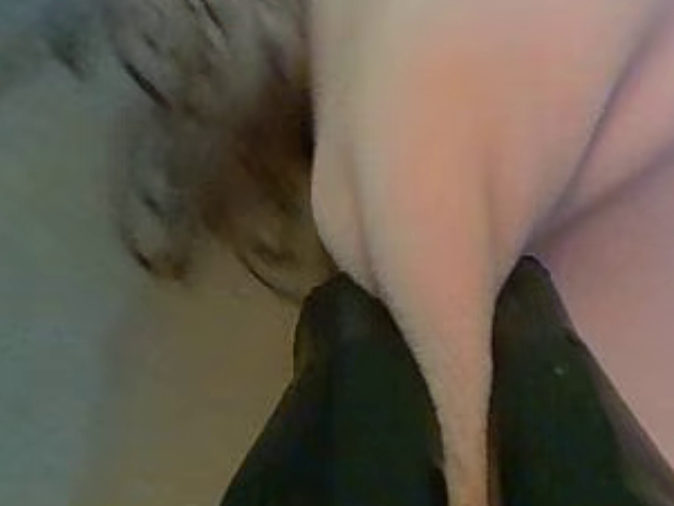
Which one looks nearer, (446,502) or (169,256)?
(446,502)

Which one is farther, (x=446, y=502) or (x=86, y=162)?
(x=86, y=162)

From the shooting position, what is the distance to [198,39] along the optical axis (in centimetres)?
10.6

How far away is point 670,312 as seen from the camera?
10.2 cm

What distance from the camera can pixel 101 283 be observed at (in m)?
0.091

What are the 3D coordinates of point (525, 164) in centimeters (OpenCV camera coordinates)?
(1.8, -0.8, 8.5)

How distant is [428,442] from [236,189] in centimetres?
4.4

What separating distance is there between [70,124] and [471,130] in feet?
0.131

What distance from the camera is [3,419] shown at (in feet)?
0.268

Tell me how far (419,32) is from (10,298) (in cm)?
4.7

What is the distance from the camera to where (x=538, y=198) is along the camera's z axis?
86 mm

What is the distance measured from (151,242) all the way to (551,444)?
4.8cm

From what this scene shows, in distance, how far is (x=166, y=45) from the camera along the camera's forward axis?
10.3 cm

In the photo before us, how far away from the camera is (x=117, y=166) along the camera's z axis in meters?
0.095

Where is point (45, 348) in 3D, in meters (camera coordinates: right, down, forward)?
(-0.027, 0.009, 0.086)

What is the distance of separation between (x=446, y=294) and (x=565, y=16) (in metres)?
0.035

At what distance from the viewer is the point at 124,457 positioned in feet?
0.285

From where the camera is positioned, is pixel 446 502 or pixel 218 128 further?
pixel 218 128

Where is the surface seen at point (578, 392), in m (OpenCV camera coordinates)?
(0.018, 0.010, 0.068)

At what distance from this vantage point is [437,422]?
0.070 m
